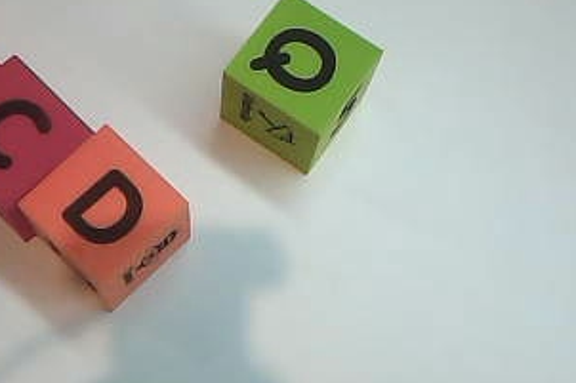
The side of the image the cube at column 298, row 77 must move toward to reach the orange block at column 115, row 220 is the left.
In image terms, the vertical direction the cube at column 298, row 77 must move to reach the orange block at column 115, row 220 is down.
